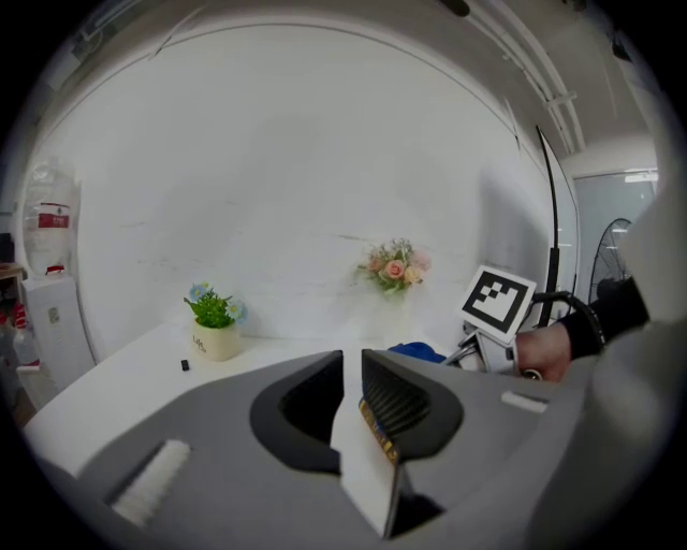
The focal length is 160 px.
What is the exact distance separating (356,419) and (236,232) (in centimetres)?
48.7

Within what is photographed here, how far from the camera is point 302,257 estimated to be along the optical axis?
0.418 meters

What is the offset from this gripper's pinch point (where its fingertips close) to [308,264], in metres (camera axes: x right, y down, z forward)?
(-0.105, -0.076, 0.315)

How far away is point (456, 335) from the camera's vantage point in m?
0.599

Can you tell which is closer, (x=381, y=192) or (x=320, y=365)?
(x=320, y=365)

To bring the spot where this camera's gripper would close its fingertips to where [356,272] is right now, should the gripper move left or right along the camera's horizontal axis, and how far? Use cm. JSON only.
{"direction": "right", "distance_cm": 2.6}

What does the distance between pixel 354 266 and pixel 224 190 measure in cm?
41.9

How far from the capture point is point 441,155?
1.603 ft

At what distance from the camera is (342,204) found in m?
0.428

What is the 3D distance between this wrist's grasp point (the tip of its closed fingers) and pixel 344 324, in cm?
37.0

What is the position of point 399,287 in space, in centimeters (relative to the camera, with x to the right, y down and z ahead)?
(12.4, 3.2, 35.3)

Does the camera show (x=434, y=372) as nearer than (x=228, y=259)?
Yes

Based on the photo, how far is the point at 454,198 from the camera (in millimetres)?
518

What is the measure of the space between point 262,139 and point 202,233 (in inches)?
12.33

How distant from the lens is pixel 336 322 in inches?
18.09

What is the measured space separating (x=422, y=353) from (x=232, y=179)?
1.861 ft

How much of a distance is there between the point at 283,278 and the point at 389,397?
38.9 centimetres

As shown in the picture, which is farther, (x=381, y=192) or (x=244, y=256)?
(x=381, y=192)

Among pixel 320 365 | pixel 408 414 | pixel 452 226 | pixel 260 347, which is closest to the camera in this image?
pixel 408 414

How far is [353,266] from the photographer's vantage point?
1.488 ft

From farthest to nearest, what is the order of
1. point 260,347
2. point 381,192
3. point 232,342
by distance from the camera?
point 381,192
point 260,347
point 232,342

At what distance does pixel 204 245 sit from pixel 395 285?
499 millimetres

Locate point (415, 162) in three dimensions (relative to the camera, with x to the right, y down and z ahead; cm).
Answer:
(24.4, -38.0, 46.6)

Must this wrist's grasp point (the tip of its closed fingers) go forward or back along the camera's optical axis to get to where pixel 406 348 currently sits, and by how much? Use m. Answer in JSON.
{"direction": "forward", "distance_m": 0.097}

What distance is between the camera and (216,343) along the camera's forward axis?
10.83 inches

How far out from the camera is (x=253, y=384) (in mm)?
60

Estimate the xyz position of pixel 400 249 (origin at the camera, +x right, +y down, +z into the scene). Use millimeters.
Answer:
(143, -60, 398)
